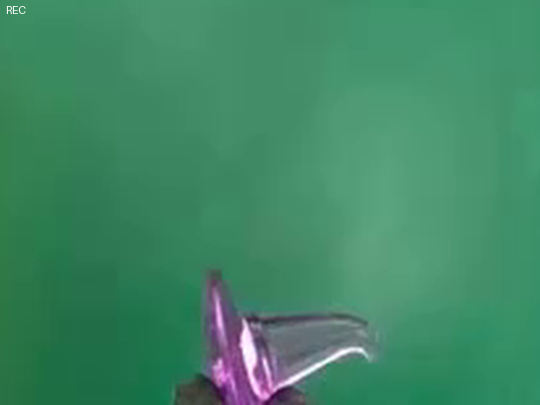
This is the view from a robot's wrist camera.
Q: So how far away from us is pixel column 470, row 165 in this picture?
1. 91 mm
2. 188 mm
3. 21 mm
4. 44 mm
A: 2
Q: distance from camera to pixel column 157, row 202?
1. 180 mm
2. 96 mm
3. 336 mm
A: 1
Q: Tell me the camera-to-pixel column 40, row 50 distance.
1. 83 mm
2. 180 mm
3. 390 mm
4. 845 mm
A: 2
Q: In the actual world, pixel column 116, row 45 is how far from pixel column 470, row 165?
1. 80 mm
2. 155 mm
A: 1
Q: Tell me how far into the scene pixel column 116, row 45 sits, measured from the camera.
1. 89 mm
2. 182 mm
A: 2
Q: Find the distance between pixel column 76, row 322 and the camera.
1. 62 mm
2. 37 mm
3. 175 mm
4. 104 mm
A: 3
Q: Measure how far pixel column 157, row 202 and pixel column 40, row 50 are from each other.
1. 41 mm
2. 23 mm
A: 1
